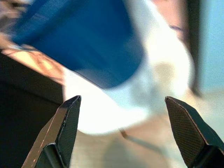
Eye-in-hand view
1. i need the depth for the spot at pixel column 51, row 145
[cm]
~6.7 centimetres
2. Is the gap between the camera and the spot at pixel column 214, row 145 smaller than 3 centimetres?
no
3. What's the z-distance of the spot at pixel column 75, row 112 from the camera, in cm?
~9.5 centimetres
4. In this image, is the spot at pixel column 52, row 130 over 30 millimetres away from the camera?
yes
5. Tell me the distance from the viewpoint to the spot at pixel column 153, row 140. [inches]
~30.9 inches
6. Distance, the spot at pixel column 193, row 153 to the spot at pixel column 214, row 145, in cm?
~1.7 centimetres
